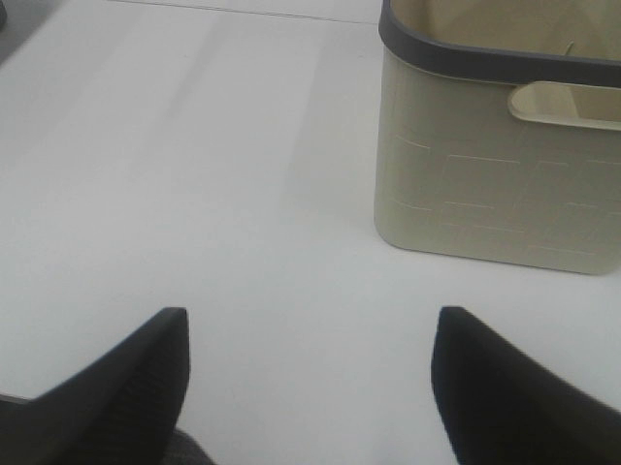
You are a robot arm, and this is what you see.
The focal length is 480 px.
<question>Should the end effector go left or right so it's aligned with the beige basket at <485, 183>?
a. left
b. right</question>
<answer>b. right</answer>
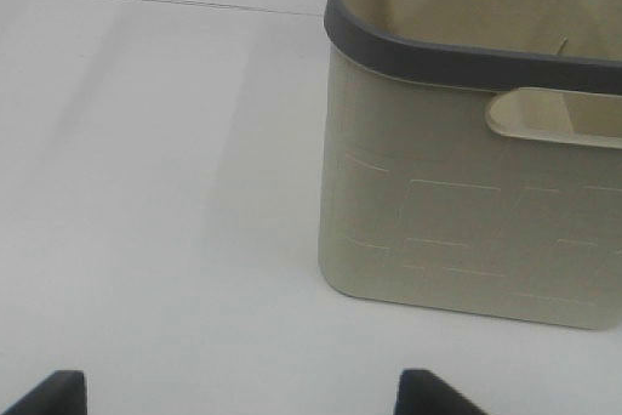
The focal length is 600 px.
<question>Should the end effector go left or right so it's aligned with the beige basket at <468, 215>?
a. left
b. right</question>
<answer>b. right</answer>
